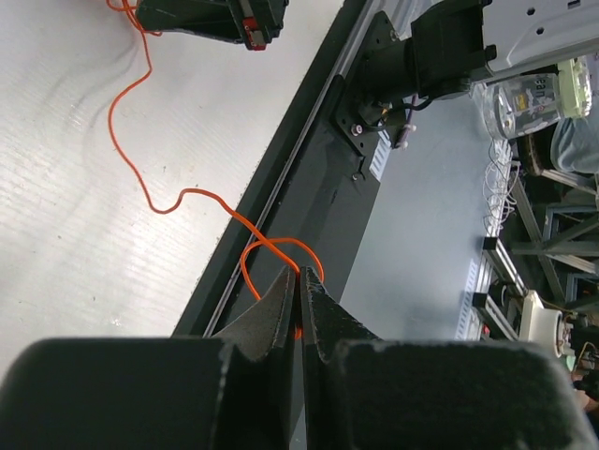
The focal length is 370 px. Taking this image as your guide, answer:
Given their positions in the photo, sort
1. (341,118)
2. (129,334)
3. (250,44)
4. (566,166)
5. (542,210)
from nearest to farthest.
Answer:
(250,44) < (129,334) < (341,118) < (566,166) < (542,210)

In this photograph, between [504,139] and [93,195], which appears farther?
[504,139]

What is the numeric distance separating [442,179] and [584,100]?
332 millimetres

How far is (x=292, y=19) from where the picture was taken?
1.216 ft

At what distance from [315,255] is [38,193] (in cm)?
24.5

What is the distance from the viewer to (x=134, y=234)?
25.5cm

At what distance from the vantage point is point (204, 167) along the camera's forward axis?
0.973 feet

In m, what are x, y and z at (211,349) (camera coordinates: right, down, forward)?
(-0.008, 0.011, 0.033)

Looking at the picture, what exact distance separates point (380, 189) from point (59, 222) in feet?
1.190

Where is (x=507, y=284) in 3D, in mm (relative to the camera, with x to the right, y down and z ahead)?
(462, 120, 817)

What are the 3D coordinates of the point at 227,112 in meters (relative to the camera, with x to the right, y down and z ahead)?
(-0.063, -0.101, 0.314)

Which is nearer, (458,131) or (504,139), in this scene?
(458,131)

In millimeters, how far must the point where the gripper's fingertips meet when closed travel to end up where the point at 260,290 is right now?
193

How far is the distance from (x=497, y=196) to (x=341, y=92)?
1.866 feet

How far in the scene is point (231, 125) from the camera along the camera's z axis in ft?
1.037

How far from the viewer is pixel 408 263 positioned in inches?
20.85

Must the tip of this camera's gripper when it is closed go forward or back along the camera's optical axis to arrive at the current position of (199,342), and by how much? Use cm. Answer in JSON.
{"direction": "back", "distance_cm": 11.6}

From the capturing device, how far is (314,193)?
387mm

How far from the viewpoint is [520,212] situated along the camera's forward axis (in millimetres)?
3514

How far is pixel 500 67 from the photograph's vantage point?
0.339 meters

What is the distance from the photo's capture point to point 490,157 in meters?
0.793

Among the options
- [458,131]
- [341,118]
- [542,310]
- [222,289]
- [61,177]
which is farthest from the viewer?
[542,310]

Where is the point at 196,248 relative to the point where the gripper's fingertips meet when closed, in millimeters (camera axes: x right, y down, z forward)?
(-82, -3, 141)

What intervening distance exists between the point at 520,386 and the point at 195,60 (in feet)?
1.039

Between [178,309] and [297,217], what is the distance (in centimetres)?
14.6

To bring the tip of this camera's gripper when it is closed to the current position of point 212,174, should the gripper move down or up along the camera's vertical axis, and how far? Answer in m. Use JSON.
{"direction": "up", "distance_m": 0.063}

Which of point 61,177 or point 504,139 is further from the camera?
point 504,139
